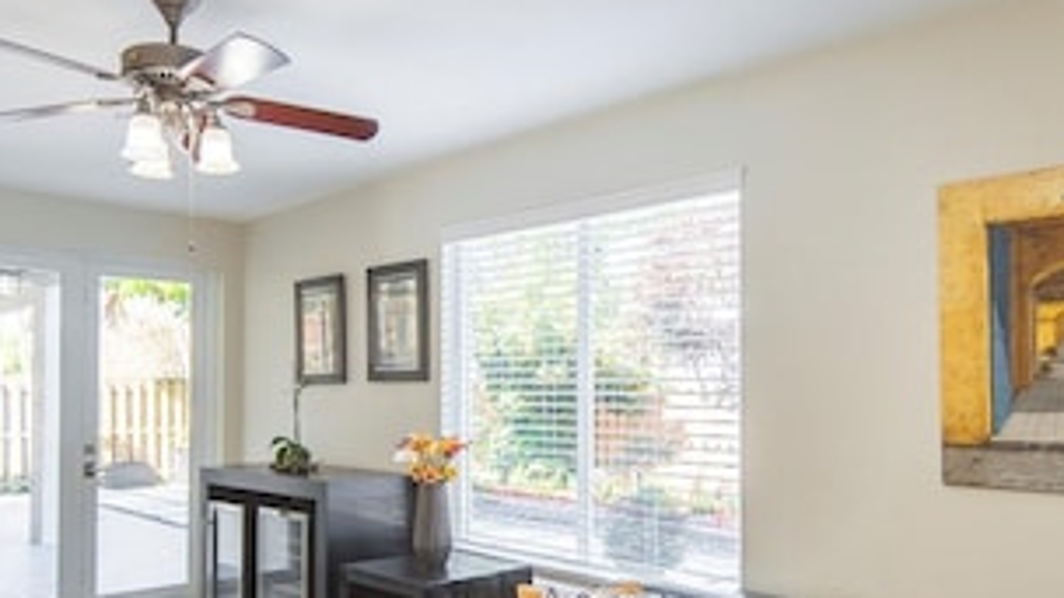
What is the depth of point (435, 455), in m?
4.371
